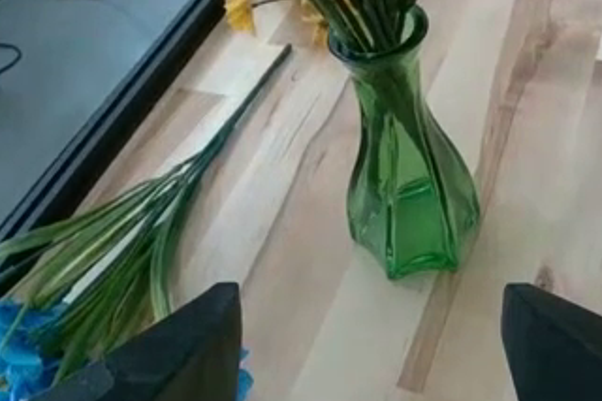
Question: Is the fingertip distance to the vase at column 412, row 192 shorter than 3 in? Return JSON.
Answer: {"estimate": false}

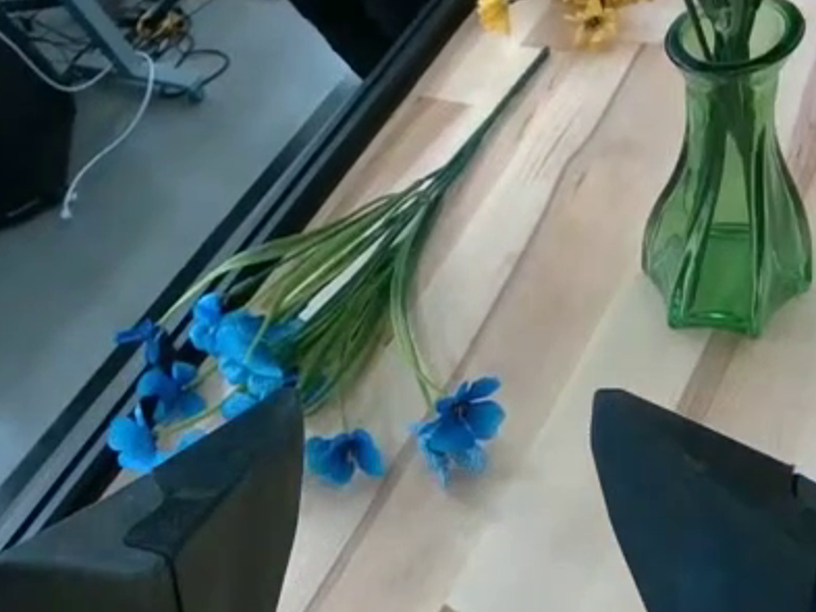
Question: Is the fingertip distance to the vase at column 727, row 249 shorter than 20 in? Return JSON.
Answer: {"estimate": true}

